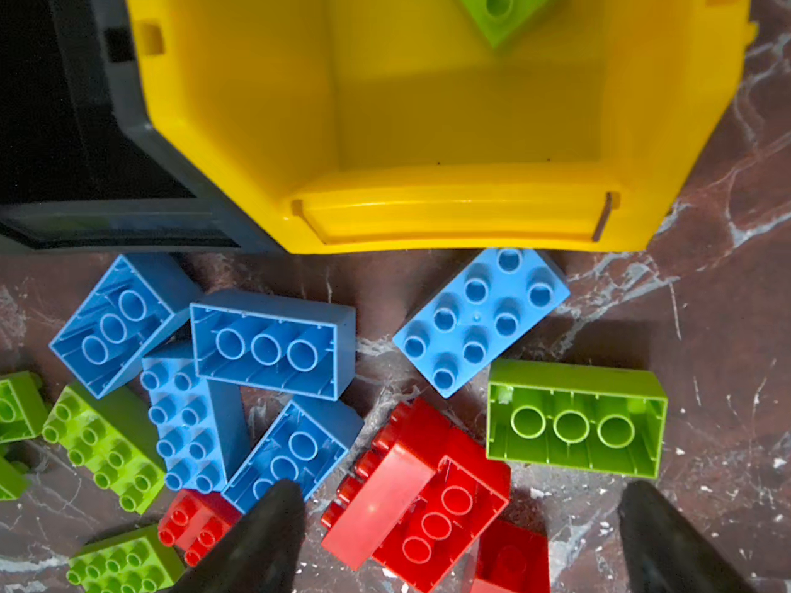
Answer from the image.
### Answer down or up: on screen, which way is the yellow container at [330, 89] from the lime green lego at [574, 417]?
up

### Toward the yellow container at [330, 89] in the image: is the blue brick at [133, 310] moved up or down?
up

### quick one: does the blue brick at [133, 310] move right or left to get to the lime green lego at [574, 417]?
right

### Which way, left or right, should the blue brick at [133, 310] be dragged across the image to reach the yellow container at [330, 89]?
right

